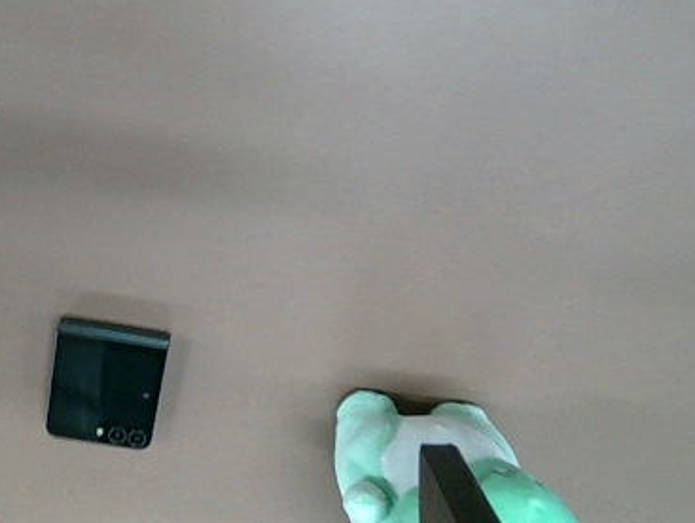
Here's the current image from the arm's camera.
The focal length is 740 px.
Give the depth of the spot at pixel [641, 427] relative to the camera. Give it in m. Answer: 0.556 metres.
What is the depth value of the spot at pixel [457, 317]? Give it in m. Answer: 0.501 metres.
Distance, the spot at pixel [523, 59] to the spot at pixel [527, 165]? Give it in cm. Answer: 6.6 centimetres.
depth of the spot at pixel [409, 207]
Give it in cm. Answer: 46.7 centimetres.
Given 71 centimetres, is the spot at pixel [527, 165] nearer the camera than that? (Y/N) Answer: Y.
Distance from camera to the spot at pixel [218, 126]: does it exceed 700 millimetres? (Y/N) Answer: N.
